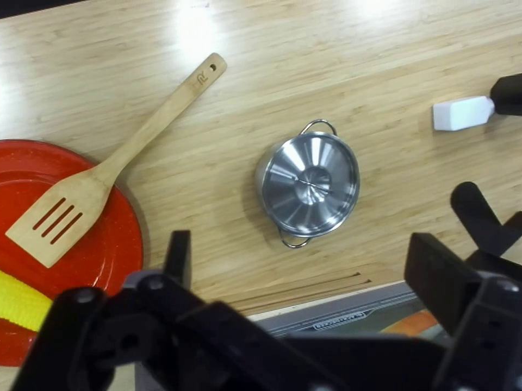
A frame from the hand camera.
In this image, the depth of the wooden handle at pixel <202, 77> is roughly 44.6 cm.
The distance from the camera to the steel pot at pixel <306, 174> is 44.7 cm.
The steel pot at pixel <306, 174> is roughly 12.1 cm across.
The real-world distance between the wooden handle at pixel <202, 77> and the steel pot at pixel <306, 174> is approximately 15.9 cm.
